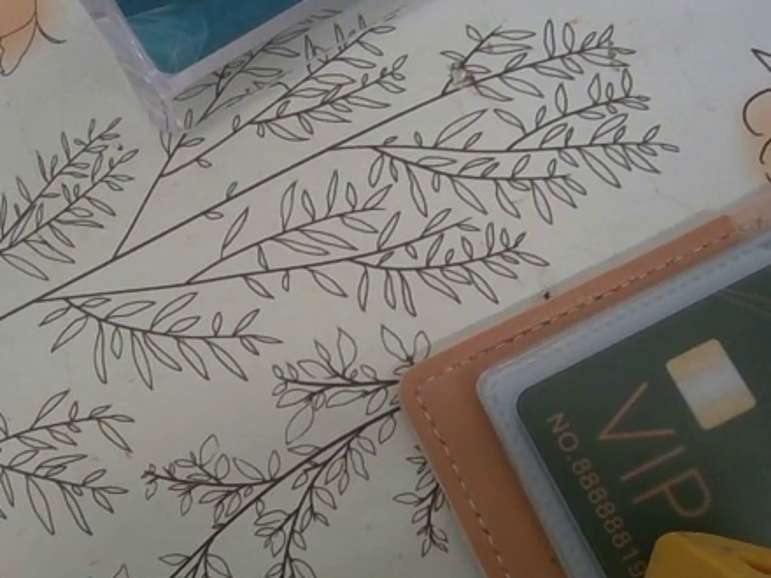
In this photo, the way the tan card holder near (509, 542) must go, left or right, to reach the dark credit card near (715, 421) is right.
For the tan card holder near (509, 542) versus the dark credit card near (715, 421) in the camera frame, the vertical direction is down.
